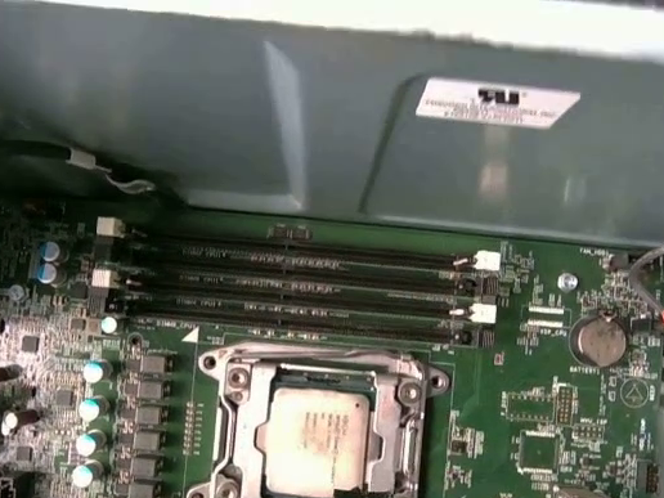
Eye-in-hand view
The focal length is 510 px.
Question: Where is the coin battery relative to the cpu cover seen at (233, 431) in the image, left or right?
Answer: Right

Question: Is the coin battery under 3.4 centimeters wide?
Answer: Yes

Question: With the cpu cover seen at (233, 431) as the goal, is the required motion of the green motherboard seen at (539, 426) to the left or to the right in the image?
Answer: Left

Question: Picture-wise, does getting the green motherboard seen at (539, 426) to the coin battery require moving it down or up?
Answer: Up

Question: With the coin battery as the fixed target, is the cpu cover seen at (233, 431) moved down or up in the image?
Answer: Up

